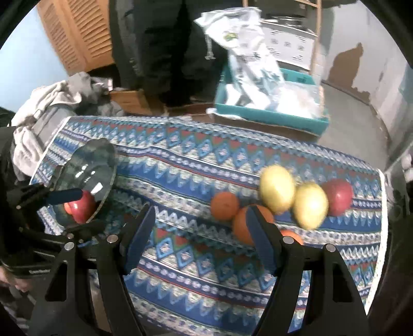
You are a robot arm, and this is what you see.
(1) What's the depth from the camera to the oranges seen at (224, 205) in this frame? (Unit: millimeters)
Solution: around 234 millimeters
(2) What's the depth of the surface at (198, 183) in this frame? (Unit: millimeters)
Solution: around 294 millimeters
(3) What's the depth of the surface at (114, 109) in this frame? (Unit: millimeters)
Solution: around 882 millimeters
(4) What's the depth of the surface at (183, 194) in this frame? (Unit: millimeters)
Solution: around 287 millimeters
